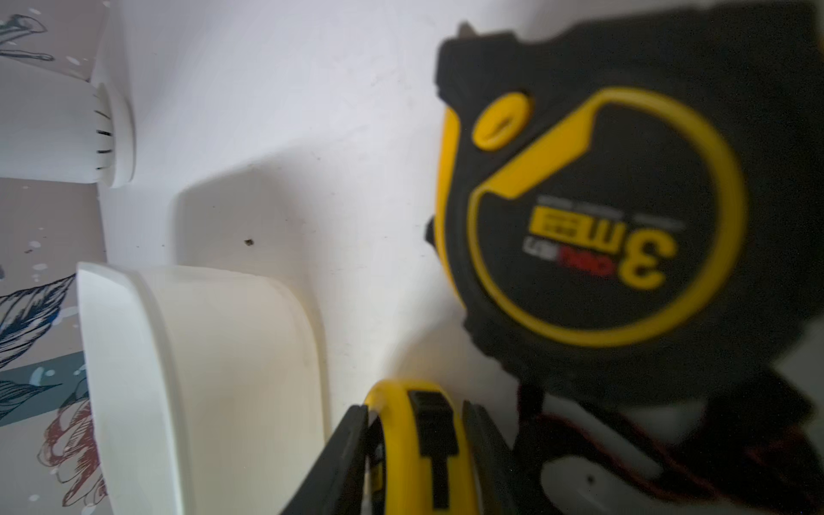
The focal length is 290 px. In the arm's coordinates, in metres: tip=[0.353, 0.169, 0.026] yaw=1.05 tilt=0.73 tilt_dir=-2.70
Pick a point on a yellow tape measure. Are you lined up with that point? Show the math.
Yellow tape measure: pixel (419, 446)
Going straight down, the gripper lands at: (415, 419)
Error right in the picture: about 0.010 m
Error up in the picture: about 0.001 m
Picture right, in the arm's axes = (cos(yaw), sin(yaw)) = (cos(1.05), sin(1.05)) = (0.498, 0.867)
Picture up, in the arm's axes = (-sin(yaw), cos(yaw)) = (-0.867, 0.498)
Move = error right * picture right + error up * picture up = 0.010 * (0.498, 0.867) + 0.001 * (-0.867, 0.498) = (0.004, 0.009) m
Goal = tip + move = (0.353, 0.169) + (0.004, 0.009) = (0.357, 0.178) m
Distance to move = sqrt(0.004^2 + 0.009^2) = 0.010 m
Lined up (within 0.02 m)? 0.010 < 0.02, so yes
